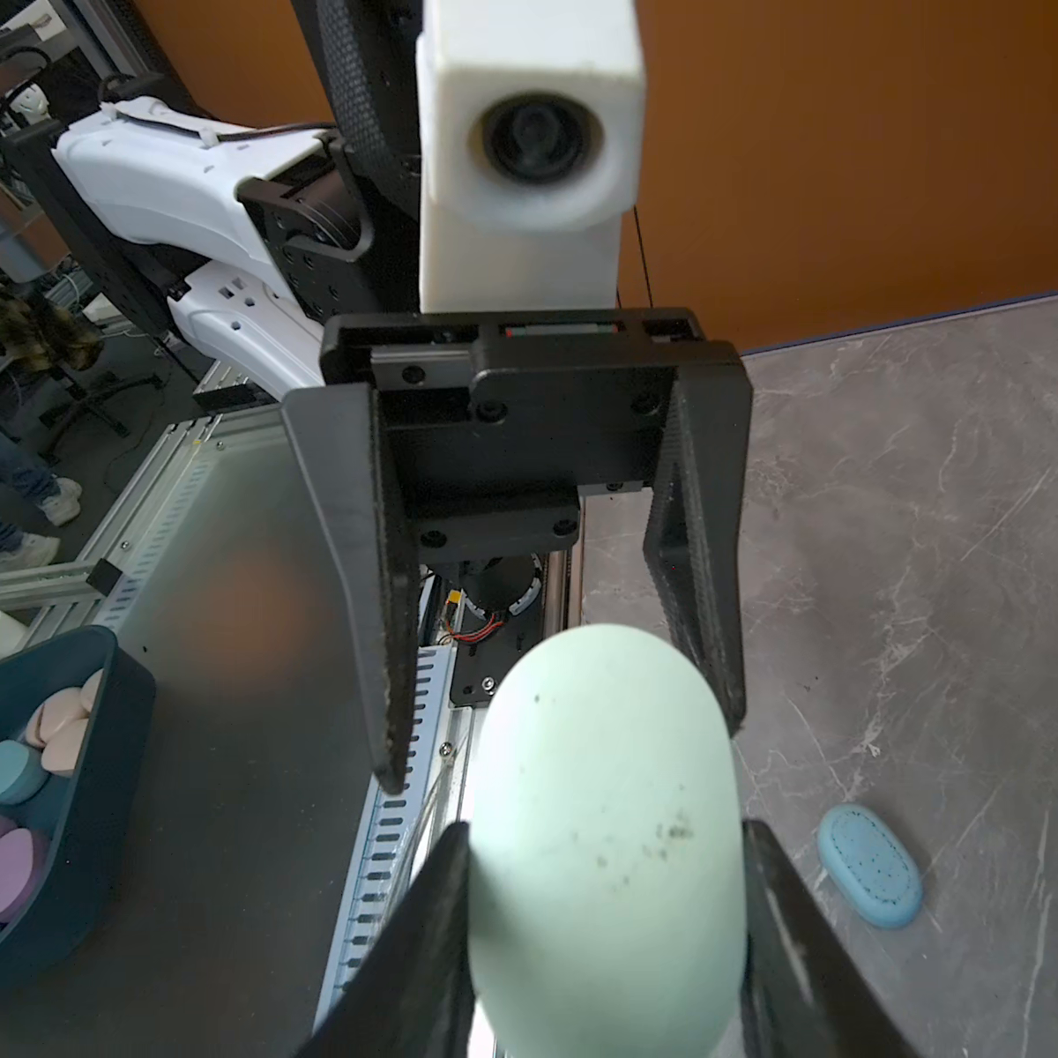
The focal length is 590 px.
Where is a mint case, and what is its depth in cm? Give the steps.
Location: (608, 825)
Endpoints: (469, 843), (742, 839)
Span in pixels = sqrt((742 - 469)^2 + (843 - 839)^2) = 273 px
True span: about 3.8 cm
Distance = focal length * true span / span in pixels = 590 * 3.8 / 273 = 8.2 cm
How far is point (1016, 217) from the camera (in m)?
0.60
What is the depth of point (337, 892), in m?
0.39
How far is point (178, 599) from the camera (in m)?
0.60
